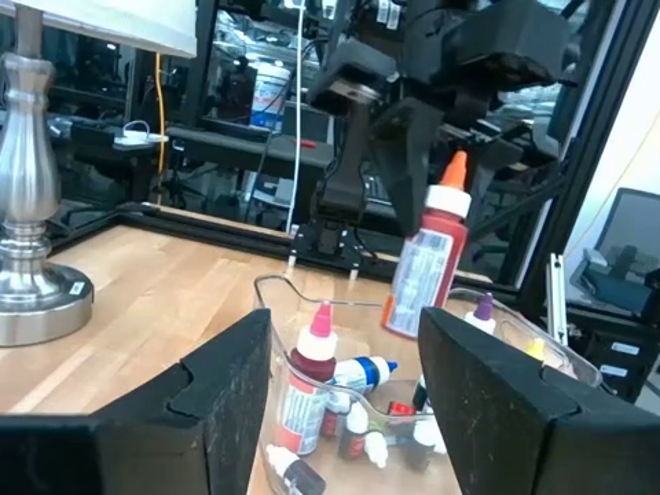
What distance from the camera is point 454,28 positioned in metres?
0.29

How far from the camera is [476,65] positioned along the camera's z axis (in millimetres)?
268

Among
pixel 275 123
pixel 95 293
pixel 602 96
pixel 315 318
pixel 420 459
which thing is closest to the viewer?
pixel 315 318

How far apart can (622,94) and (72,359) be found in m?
0.82

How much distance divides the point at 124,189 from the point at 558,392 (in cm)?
258.8

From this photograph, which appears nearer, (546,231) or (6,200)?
(6,200)

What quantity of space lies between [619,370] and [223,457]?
2.958 feet

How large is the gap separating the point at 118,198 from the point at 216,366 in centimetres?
261.8

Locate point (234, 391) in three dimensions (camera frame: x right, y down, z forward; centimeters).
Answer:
(-1.5, 2.3, 6.9)

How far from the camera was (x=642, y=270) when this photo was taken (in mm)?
3273

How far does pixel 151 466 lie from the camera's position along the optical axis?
4.1 centimetres

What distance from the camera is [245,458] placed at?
7.9 centimetres

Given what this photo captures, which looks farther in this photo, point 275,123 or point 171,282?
point 275,123

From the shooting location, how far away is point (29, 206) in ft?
1.26

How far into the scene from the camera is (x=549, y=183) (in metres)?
0.75

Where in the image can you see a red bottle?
(428, 264)

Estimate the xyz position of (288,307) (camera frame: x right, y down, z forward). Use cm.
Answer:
(-5.6, 7.9, 58.6)

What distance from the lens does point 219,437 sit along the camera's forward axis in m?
0.06
